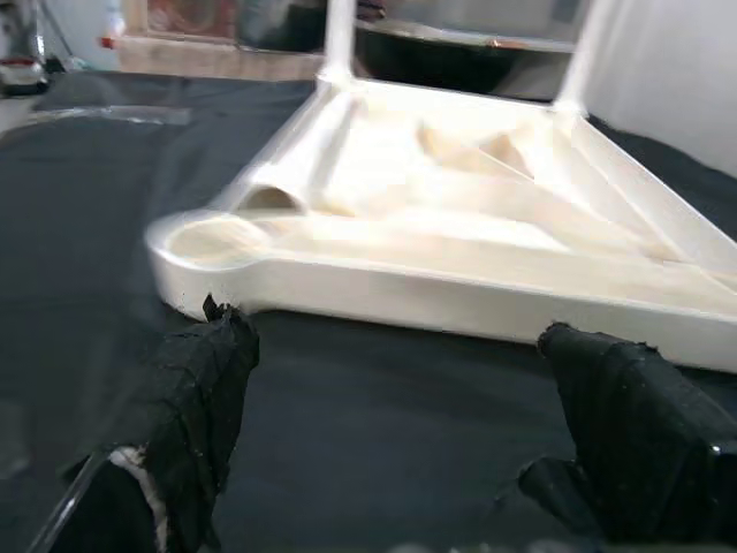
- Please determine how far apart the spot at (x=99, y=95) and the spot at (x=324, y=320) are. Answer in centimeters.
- 47.8 centimetres
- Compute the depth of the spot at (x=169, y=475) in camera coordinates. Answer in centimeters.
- 6.3 centimetres
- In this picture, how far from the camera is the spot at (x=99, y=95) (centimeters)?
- 54.1 centimetres
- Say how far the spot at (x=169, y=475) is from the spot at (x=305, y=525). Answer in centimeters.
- 11.4 centimetres
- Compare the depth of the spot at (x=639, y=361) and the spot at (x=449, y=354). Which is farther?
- the spot at (x=449, y=354)
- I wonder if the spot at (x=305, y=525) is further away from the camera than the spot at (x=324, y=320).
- no
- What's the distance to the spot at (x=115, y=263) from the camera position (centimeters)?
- 27.5 centimetres
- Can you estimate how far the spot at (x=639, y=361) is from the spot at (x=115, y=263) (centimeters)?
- 28.0 centimetres
